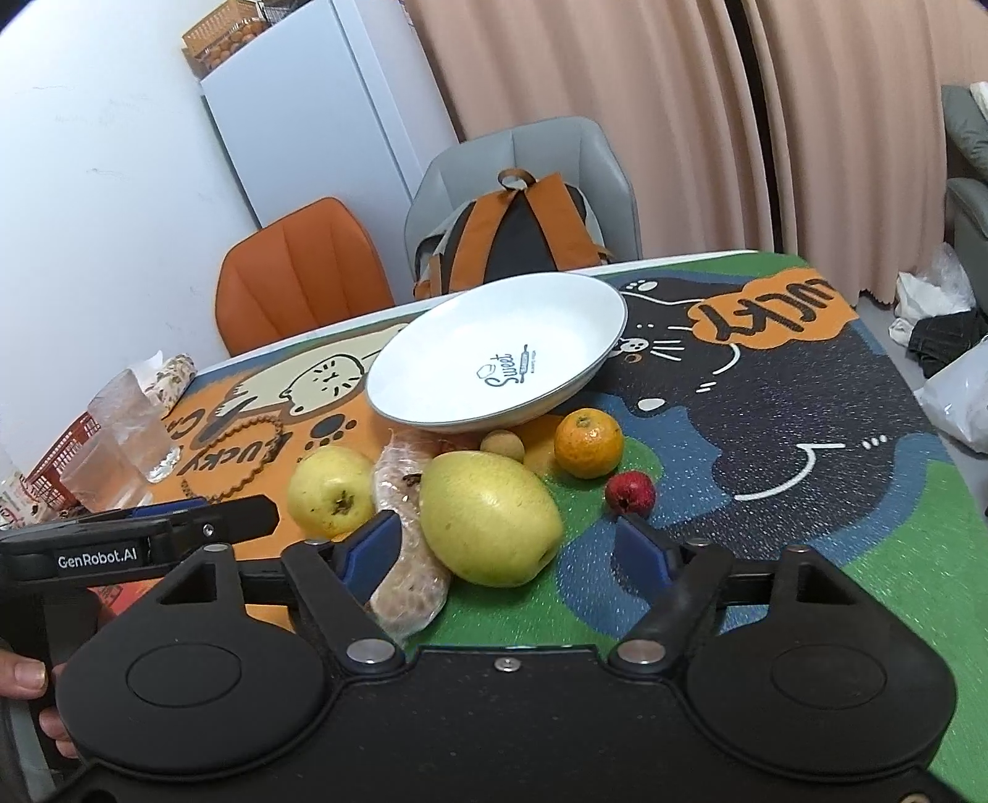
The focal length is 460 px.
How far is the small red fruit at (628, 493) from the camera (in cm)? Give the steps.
Physical size ≈ 2.5 cm
Edges: (604, 493), (655, 493)
Apparent size = 655 - 604 = 51 px
Depth = focal length * physical size / apparent size = 460 * 2.5 / 51 = 22.5 cm
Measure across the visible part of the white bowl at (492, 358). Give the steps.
Physical size ≈ 19.3 cm
Edges: (373, 407), (625, 303)
Apparent size = sqrt((625 - 373)^2 + (407 - 303)^2) = 273 px
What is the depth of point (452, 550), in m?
0.192
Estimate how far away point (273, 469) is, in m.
0.364
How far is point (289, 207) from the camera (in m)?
1.084
